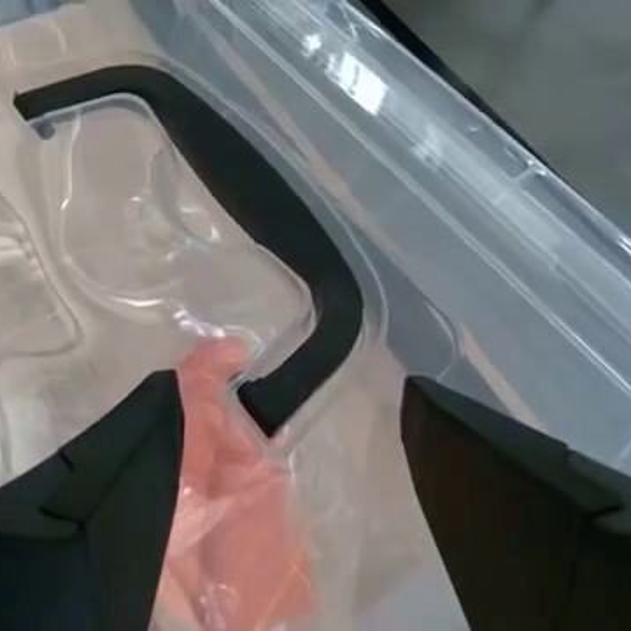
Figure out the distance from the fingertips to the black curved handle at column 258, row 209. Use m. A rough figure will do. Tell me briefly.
Estimated at 0.21 m.
